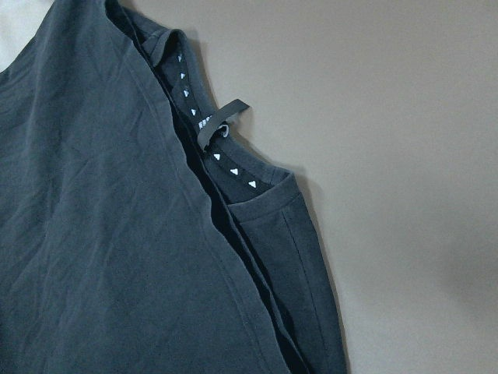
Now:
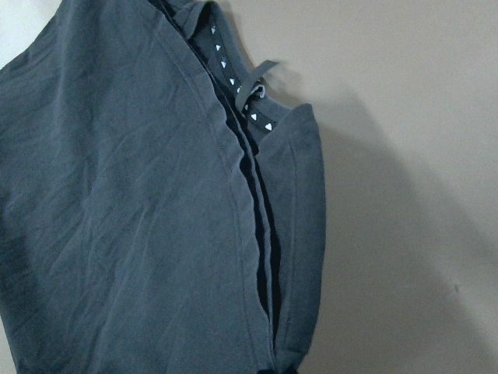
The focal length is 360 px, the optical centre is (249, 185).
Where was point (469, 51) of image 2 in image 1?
out of view
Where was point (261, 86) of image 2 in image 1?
moved
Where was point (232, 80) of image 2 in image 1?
moved
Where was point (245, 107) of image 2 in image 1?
moved
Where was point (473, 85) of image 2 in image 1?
out of view
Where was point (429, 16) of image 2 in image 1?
out of view
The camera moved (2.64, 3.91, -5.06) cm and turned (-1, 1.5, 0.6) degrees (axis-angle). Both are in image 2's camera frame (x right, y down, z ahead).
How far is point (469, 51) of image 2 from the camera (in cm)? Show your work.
Same point in image 1: out of view, so can't triangulate
Depth by eye ≈ 24.9 cm
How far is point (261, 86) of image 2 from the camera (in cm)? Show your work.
Same point in image 1: it moved, so can't triangulate
Depth by eye ≈ 30.5 cm
